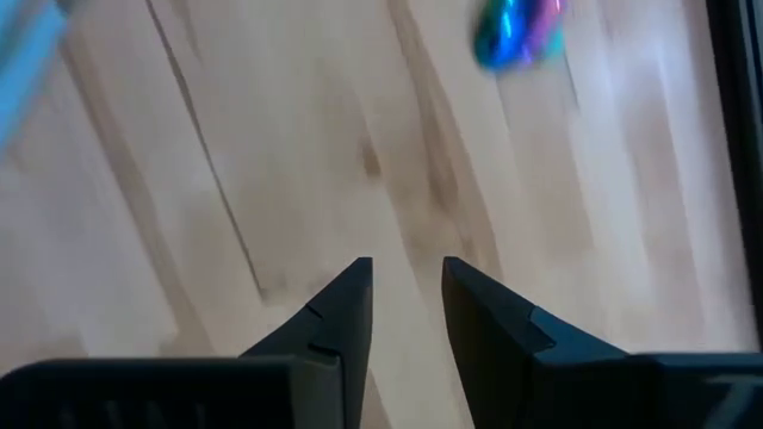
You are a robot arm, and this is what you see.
Do I correct left or right to get aligned with the rainbow spoon bowl at (x=513, y=29)? Answer in a sentence. -> The side of the gripper that the rainbow spoon bowl at (x=513, y=29) is on is the right.
In the direction the gripper is pointing, how far off is the rainbow spoon bowl at (x=513, y=29)? A rough figure will do. Answer in a sentence. -> The forward offset of the rainbow spoon bowl at (x=513, y=29) from the gripper's fingertips along the gripper's axis is 158 millimeters.
Does the hand have to go higher or lower in its camera image to point at the rainbow spoon bowl at (x=513, y=29)? Answer in a sentence. -> In the wrist camera frame, the gripper points at the rainbow spoon bowl at (x=513, y=29) by going up.
